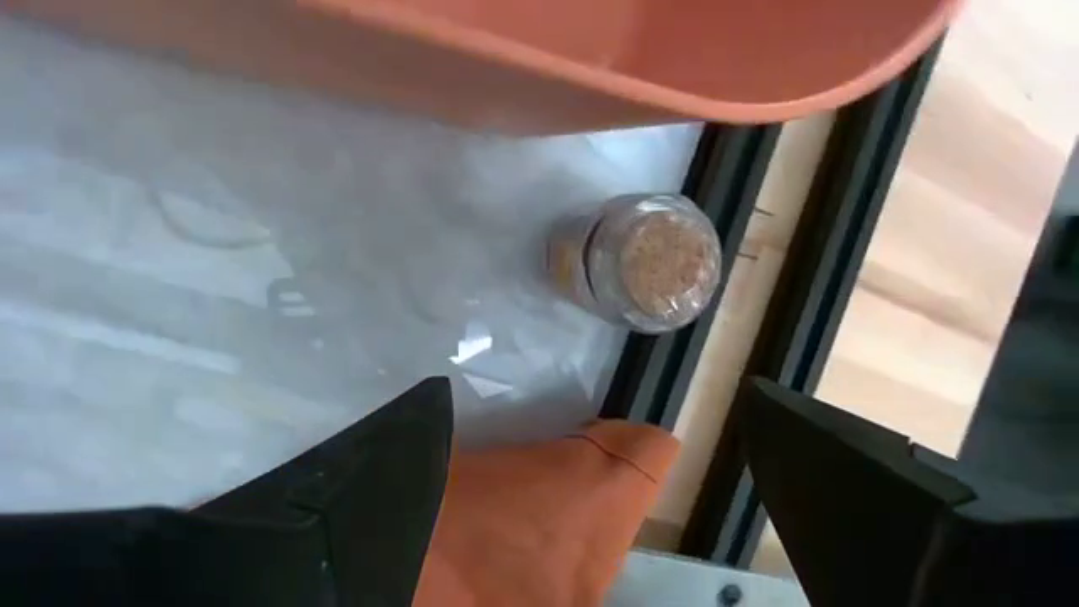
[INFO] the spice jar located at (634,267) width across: 38 mm
